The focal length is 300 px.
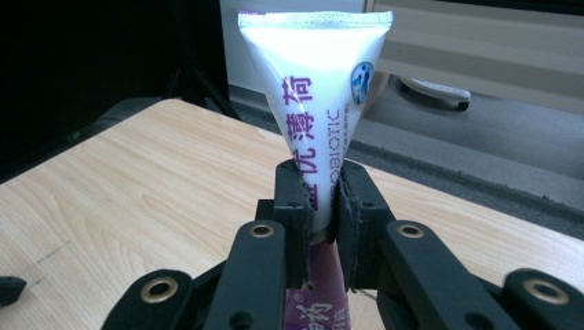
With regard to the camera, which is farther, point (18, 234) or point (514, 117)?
point (514, 117)

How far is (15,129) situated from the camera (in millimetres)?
1152

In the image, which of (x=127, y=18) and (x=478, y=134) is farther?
(x=478, y=134)

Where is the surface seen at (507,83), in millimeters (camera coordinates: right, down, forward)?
(755, -286, 1038)

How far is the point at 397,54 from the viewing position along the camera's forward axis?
3.874 ft

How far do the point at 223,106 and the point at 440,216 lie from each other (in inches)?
47.71

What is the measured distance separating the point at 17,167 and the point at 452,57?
5.764 ft

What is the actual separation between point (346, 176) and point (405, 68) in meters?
1.25

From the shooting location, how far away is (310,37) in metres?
0.08

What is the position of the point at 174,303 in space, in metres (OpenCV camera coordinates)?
(-0.021, 0.025, 0.054)

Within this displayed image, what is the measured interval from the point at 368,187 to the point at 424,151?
1367 millimetres

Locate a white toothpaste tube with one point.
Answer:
(313, 90)

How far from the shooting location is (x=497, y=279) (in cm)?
26.5

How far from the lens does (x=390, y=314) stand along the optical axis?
0.07 metres

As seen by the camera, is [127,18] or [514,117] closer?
[127,18]

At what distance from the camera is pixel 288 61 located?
78 mm

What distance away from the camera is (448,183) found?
117.6 centimetres

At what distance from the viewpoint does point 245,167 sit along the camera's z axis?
38.1cm
